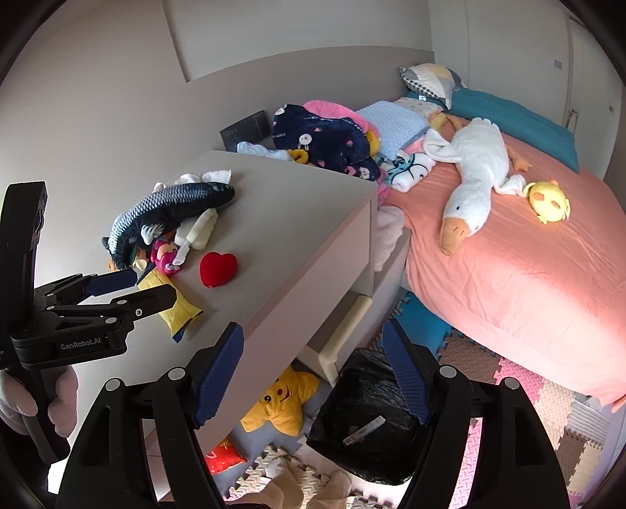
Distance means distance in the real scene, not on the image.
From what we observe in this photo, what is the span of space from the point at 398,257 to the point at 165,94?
77.4cm

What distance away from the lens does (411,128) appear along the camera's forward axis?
78.2cm

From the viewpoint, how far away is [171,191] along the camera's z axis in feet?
0.928

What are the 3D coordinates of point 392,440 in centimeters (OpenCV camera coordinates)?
(26.7, 60.1, 61.6)

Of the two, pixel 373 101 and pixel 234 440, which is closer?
pixel 234 440

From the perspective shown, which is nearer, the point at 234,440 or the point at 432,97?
the point at 234,440

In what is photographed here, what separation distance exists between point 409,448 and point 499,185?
0.964 m

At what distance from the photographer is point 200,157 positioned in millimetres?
553

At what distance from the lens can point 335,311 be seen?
570mm

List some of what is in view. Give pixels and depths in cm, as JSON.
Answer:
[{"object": "small wrapper", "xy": [364, 431], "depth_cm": 65.2}, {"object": "red packet", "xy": [222, 454], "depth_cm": 60.2}, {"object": "yellow star plush", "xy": [281, 403], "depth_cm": 73.1}, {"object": "black bag", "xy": [372, 411], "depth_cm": 70.1}, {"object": "goose plush", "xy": [473, 176], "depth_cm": 62.0}, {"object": "bed", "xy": [509, 274], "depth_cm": 52.9}]

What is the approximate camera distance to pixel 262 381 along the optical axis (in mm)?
303

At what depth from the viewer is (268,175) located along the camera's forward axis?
40.3cm

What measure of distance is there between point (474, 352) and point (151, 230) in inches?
43.00

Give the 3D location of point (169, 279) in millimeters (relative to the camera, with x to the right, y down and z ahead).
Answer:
(-188, 21, 272)

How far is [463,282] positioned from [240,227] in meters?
0.676

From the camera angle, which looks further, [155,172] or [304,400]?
[304,400]

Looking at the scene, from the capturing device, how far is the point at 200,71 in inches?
16.46

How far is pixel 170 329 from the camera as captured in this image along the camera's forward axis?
0.223 metres
